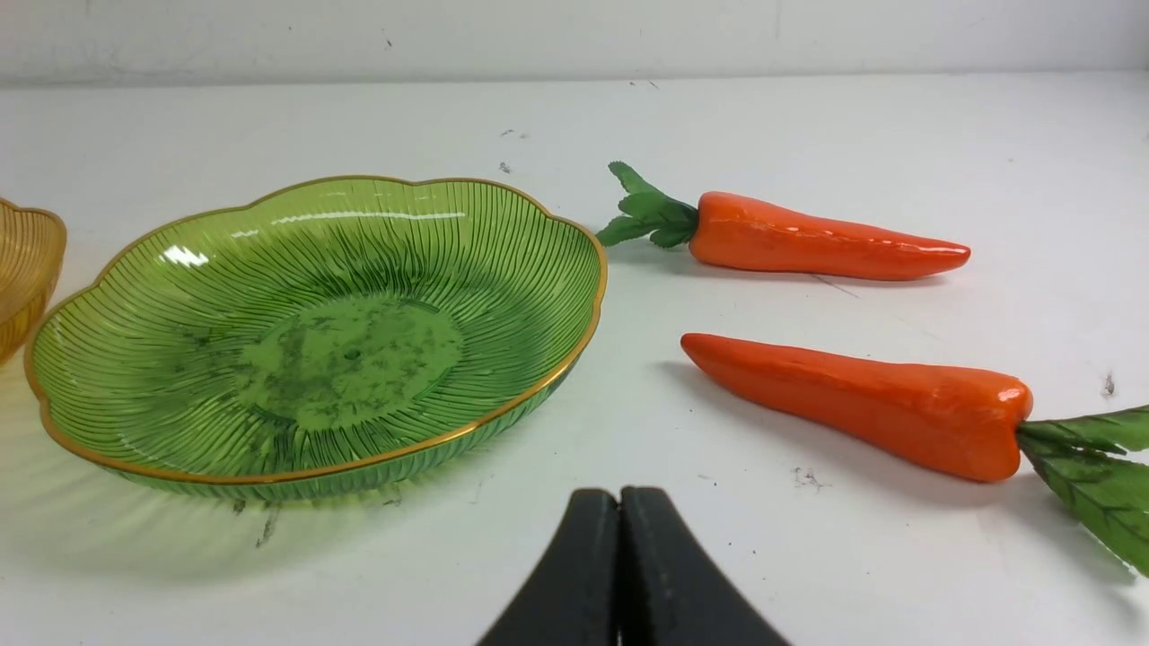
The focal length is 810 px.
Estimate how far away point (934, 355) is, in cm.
38.5
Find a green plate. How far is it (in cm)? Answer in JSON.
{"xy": [135, 359], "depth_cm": 36.3}
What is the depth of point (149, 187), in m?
0.537
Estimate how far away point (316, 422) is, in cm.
35.0
